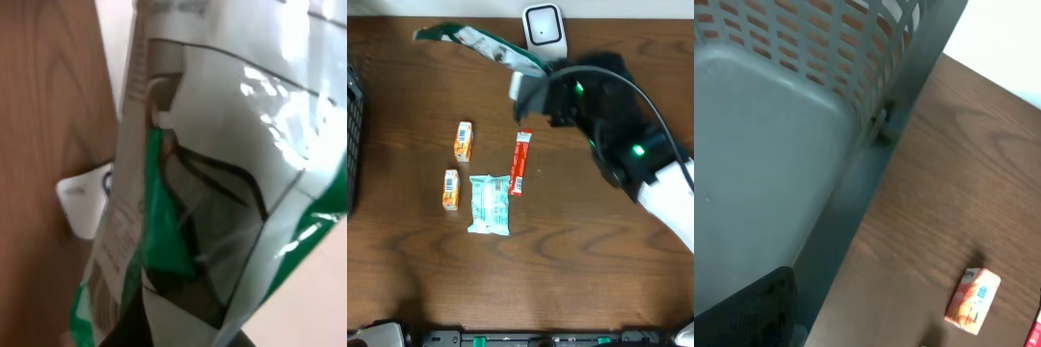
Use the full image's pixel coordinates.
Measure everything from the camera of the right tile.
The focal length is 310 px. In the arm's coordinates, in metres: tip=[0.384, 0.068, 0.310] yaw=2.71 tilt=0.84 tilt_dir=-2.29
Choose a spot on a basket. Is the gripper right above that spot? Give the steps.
Basket: pixel (721, 145)
Going straight down, the gripper lands at: (833, 282)
Gap right in the image ≈ -0.134 m
Gap up in the image ≈ 0.136 m
Image right, in the arm's axes = (cos(yaw), sin(yaw)) = (cos(2.71), sin(2.71)) = (-0.908, 0.418)
Image up, in the arm's axes = (-sin(yaw), cos(yaw)) = (-0.418, -0.908)
Move = gap right × image right + gap up × image up = -0.134 × (-0.908, 0.418) + 0.136 × (-0.418, -0.908) = (0.065, -0.180) m
Target = tip + move = (0.384, 0.068) + (0.065, -0.180) = (0.449, -0.112) m
Length of the move = √(0.065² + (-0.180)²) = 0.191 m
Lined up (within 0.02 m)? 0.191 ≥ 0.02, so no
